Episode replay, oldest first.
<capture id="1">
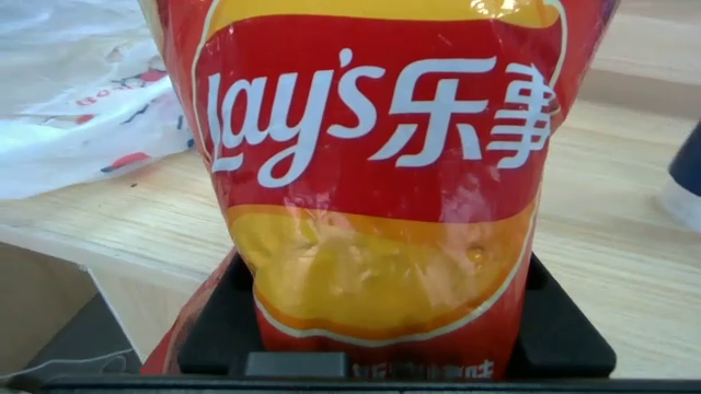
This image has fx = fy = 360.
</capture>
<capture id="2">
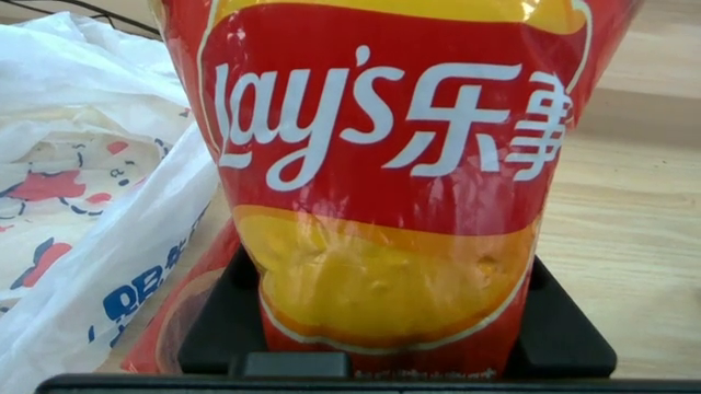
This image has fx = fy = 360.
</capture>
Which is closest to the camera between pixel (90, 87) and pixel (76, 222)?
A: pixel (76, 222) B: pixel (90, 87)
A
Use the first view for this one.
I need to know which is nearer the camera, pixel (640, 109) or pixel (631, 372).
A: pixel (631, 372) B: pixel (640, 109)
A
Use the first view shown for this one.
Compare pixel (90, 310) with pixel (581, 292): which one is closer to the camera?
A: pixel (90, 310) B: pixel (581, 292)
B
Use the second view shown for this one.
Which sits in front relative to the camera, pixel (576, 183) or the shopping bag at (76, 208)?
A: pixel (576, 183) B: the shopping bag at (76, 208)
B
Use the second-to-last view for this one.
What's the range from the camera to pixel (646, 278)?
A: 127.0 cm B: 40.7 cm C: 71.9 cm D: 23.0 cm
D
